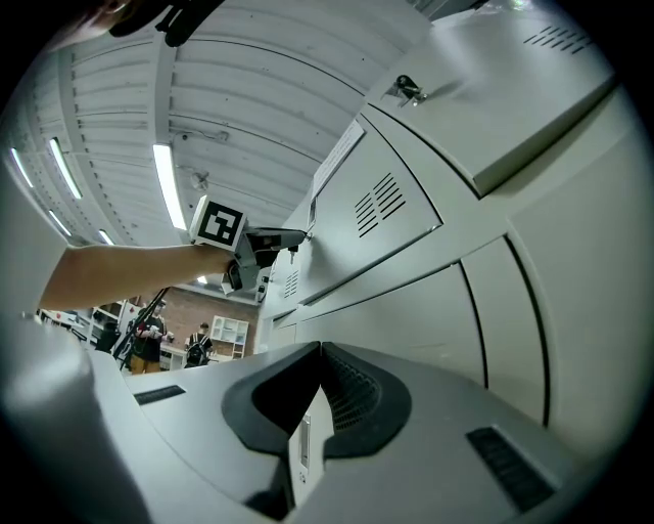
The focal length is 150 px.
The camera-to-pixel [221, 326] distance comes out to 3768 mm.
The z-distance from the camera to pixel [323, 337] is 191 mm.
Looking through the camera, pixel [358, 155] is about 248 mm away.
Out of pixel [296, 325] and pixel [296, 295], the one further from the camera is pixel [296, 295].
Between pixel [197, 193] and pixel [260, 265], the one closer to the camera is pixel [260, 265].
